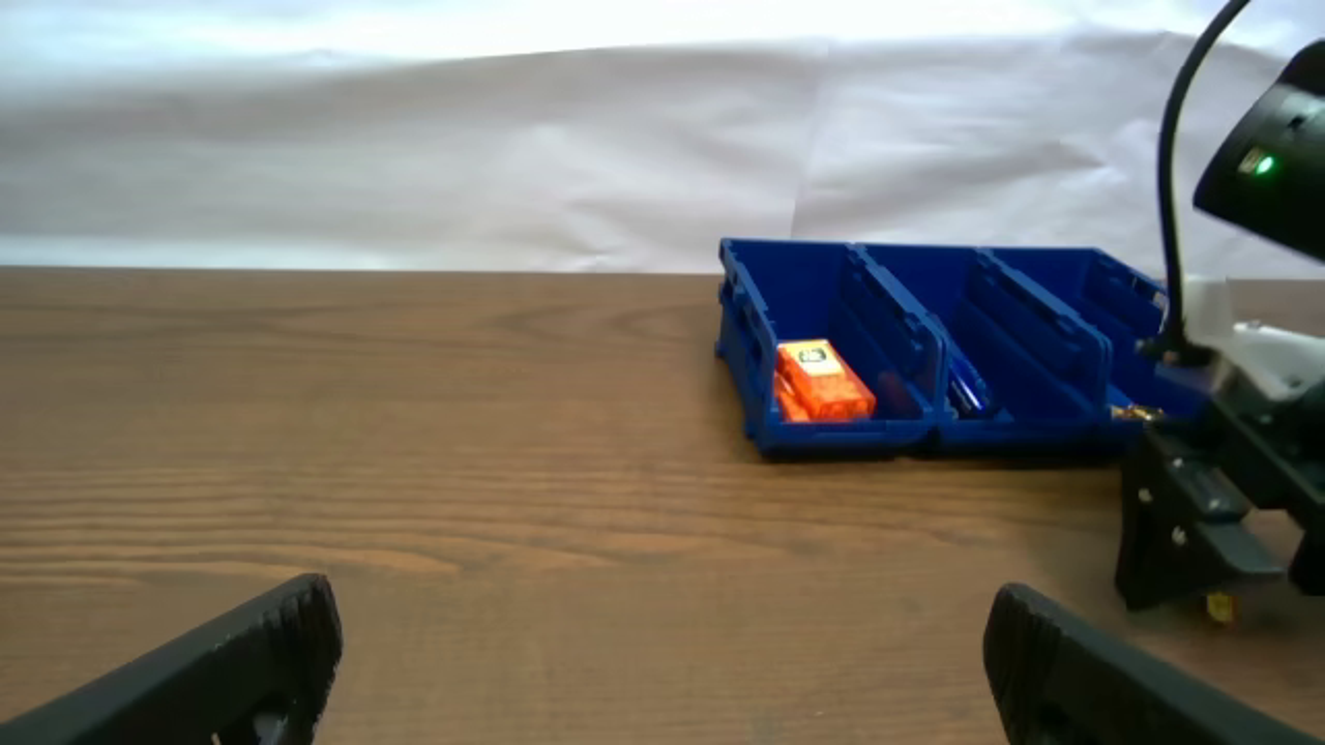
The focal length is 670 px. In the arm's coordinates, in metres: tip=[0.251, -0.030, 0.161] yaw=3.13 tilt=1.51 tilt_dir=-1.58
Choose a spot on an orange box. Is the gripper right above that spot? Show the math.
Orange box: pixel (835, 396)
Going straight down, the gripper lands: below the image
Error right in the image ≈ 0.098 m
Error up in the image ≈ 0.268 m
Image right, in the arm's axes = (cos(yaw), sin(yaw)) = (cos(3.13), sin(3.13)) = (-1.000, 0.012)
Image up, in the arm's axes = (-sin(yaw), cos(yaw)) = (-0.012, -1.000)
Move = error right * image right + error up * image up = 0.098 * (-1.000, 0.012) + 0.268 * (-0.012, -1.000) = (-0.101, -0.267) m
Target = tip + move = (0.251, -0.030) + (-0.101, -0.267) = (0.150, -0.297) m
Distance to move = sqrt((-0.101)^2 + (-0.267)^2) = 0.285 m
Lined up (within 0.02 m)? 0.285 >= 0.02, so no
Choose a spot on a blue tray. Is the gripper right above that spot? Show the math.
Blue tray: pixel (1042, 313)
Going straight down, the gripper lands: below the image
Error right in the image ≈ 0.233 m
Error up in the image ≈ 0.336 m
Image right, in the arm's axes = (cos(yaw), sin(yaw)) = (cos(3.13), sin(3.13)) = (-1.000, 0.012)
Image up, in the arm's axes = (-sin(yaw), cos(yaw)) = (-0.012, -1.000)
Move = error right * image right + error up * image up = 0.233 * (-1.000, 0.012) + 0.336 * (-0.012, -1.000) = (-0.237, -0.333) m
Target = tip + move = (0.251, -0.030) + (-0.237, -0.333) = (0.014, -0.363) m
Distance to move = sqrt((-0.237)^2 + (-0.333)^2) = 0.409 m
Lined up (within 0.02 m)? 0.409 >= 0.02, so no
